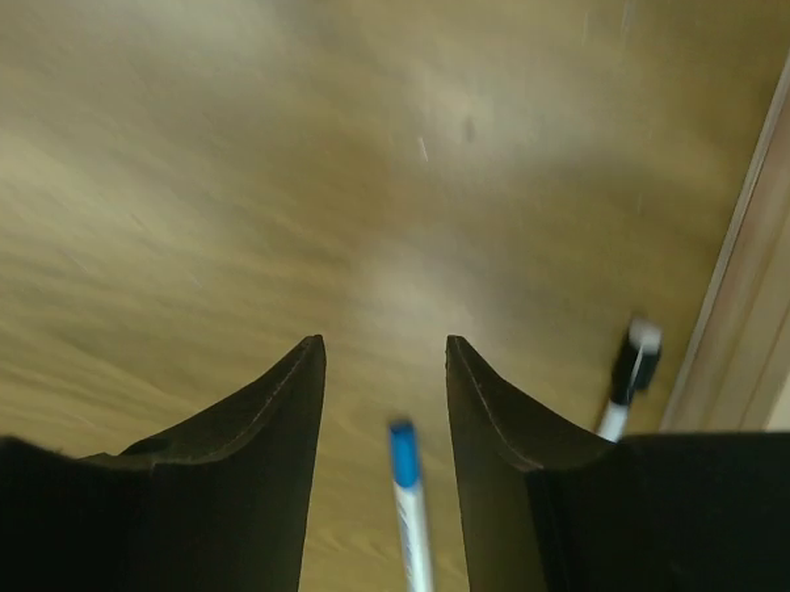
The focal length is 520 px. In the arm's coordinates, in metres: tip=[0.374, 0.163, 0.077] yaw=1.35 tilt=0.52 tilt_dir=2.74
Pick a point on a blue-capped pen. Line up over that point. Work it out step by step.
Blue-capped pen: at (408, 513)
Where the gripper would land: (373, 271)
Gap right in the picture ≈ 0.013 m
Gap up in the picture ≈ -0.123 m
Picture right, in the arm's axes = (cos(yaw), sin(yaw)) = (cos(1.35), sin(1.35)) = (0.219, 0.976)
Picture up, in the arm's axes = (-sin(yaw), cos(yaw)) = (-0.976, 0.219)
Move = gap right × picture right + gap up × picture up = 0.013 × (0.219, 0.976) + (-0.123) × (-0.976, 0.219) = (0.123, -0.014) m
New position = tip + move = (0.374, 0.163) + (0.123, -0.014) = (0.497, 0.149) m
Length of the move = √(0.123² + (-0.014)²) = 0.124 m
Lined up before moving (within 0.02 m)? 0.124 ≥ 0.02, so no
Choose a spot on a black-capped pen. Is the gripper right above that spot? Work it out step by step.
Black-capped pen: at (630, 369)
Where the gripper would land: (373, 271)
Gap right in the picture ≈ 0.113 m
Gap up in the picture ≈ -0.047 m
Picture right, in the arm's axes = (cos(yaw), sin(yaw)) = (cos(1.35), sin(1.35)) = (0.219, 0.976)
Picture up, in the arm's axes = (-sin(yaw), cos(yaw)) = (-0.976, 0.219)
Move = gap right × picture right + gap up × picture up = 0.113 × (0.219, 0.976) + (-0.047) × (-0.976, 0.219) = (0.071, 0.100) m
New position = tip + move = (0.374, 0.163) + (0.071, 0.100) = (0.445, 0.263) m
Length of the move = √(0.071² + 0.100²) = 0.123 m
Lined up (within 0.02 m)? 0.123 ≥ 0.02, so no
